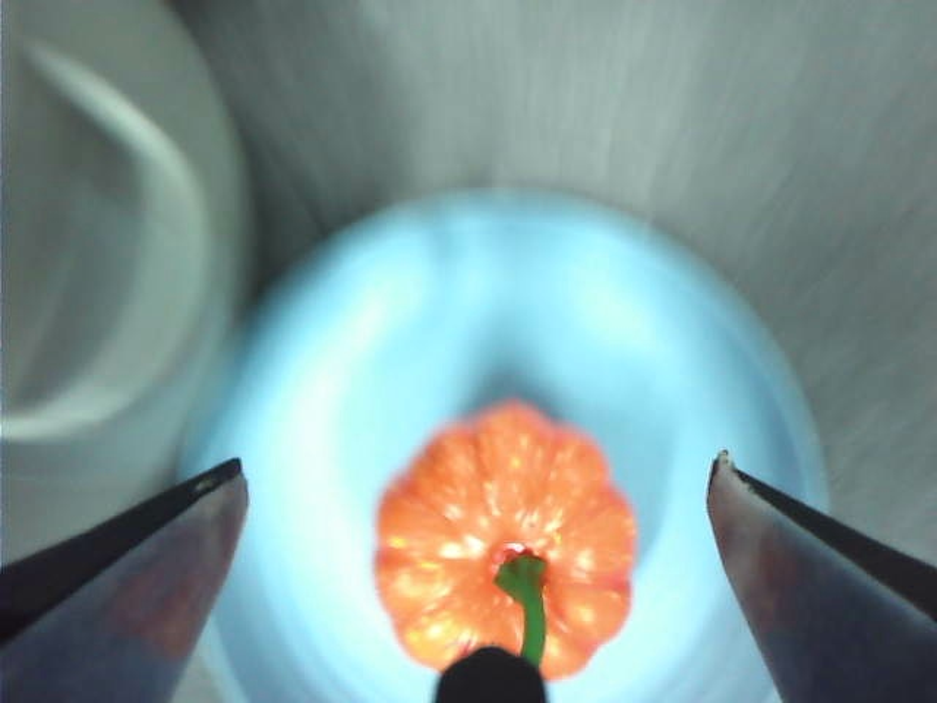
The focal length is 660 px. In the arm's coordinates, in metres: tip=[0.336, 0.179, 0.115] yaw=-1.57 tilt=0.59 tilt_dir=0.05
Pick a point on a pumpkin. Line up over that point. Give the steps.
Pumpkin: at (508, 535)
Going straight down, the gripper lands at: (482, 480)
Error right in the image: about 0.007 m
Error up in the image: about -0.014 m
Image right, in the arm's axes = (cos(yaw), sin(yaw)) = (cos(-1.57), sin(-1.57)) = (0.001, -1.000)
Image up, in the arm's axes = (-sin(yaw), cos(yaw)) = (1.000, 0.001)
Move = error right * image right + error up * image up = 0.007 * (0.001, -1.000) + (-0.014) * (1.000, 0.001) = (-0.014, -0.007) m
Target = tip + move = (0.336, 0.179) + (-0.014, -0.007) = (0.322, 0.172) m
Distance to move = sqrt((-0.014)^2 + (-0.007)^2) = 0.016 m
Lined up already (within 0.02 m)? 0.016 < 0.02, so yes
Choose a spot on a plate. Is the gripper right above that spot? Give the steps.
Plate: at (688, 381)
Going straight down, the gripper lands at: (482, 480)
Error right in the image: about 0.070 m
Error up in the image: about 0.036 m
Image right, in the arm's axes = (cos(yaw), sin(yaw)) = (cos(-1.57), sin(-1.57)) = (0.001, -1.000)
Image up, in the arm's axes = (-sin(yaw), cos(yaw)) = (1.000, 0.001)
Move = error right * image right + error up * image up = 0.070 * (0.001, -1.000) + 0.036 * (1.000, 0.001) = (0.036, -0.070) m
Target = tip + move = (0.336, 0.179) + (0.036, -0.070) = (0.372, 0.109) m
Distance to move = sqrt(0.036^2 + (-0.070)^2) = 0.079 m
Lined up (within 0.02 m)? 0.079 >= 0.02, so no
